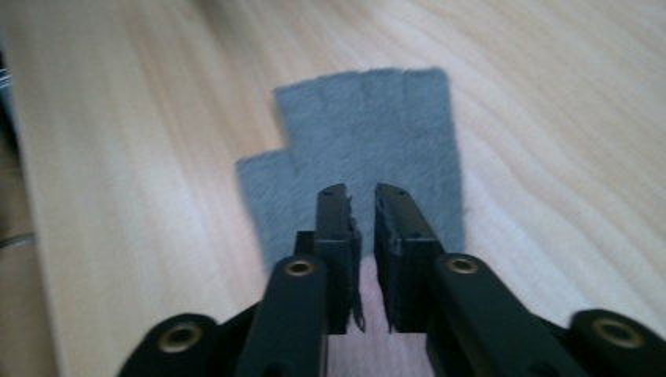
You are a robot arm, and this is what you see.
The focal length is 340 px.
<question>What's the distance from my viewpoint to the glove seen at (x=365, y=142)? Use metres.</question>
<answer>~0.171 metres</answer>
<question>Which is at less depth: the point at (x=548, y=200) or the point at (x=542, y=77)?</question>
<answer>The point at (x=548, y=200)</answer>
<question>For this image, is the camera closer to the point at (x=349, y=153) or not, when compared with the point at (x=391, y=343)? Return a boolean.</question>
<answer>False</answer>
<question>If I'm looking through this camera, how far away is the point at (x=88, y=263)? Use metres.</question>
<answer>~0.171 metres</answer>
<question>If I'm looking through this camera, how far away is the point at (x=647, y=62)? Use metres.</question>
<answer>~0.178 metres</answer>
<question>Determine the distance from the point at (x=349, y=153) to the glove seen at (x=365, y=142). Use metres.</question>
<answer>~0.010 metres</answer>
